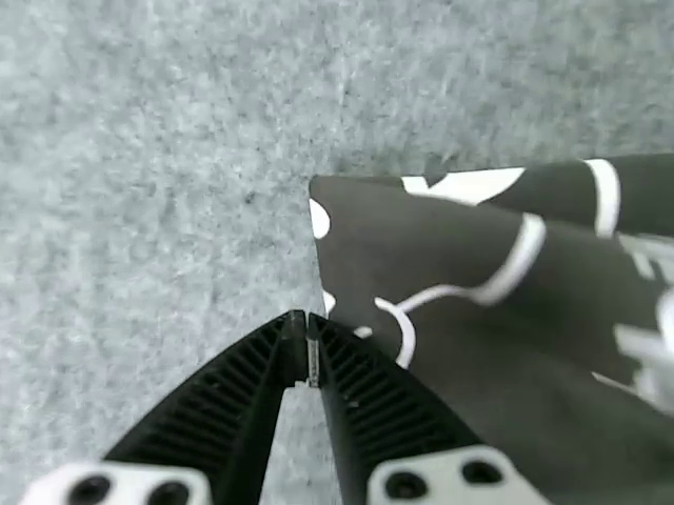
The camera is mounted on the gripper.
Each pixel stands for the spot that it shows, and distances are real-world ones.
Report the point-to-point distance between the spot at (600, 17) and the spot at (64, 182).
A string stretched from the spot at (600, 17) to the spot at (64, 182) would measure 144 millimeters.
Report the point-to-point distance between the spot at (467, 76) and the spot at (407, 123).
A string stretched from the spot at (467, 76) to the spot at (407, 123) would measure 19 millimeters.
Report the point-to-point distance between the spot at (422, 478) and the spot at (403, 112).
A string stretched from the spot at (422, 478) to the spot at (403, 112) would measure 88 millimeters.
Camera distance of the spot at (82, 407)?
Seen from the camera, the spot at (82, 407) lies at a depth of 150 millimeters.
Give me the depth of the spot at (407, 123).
The spot at (407, 123) appears at a camera distance of 126 millimeters.
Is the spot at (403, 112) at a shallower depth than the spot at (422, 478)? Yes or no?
no
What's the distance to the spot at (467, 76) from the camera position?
The camera is separated from the spot at (467, 76) by 123 millimeters.
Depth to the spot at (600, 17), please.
The spot at (600, 17) appears at a camera distance of 118 millimeters.
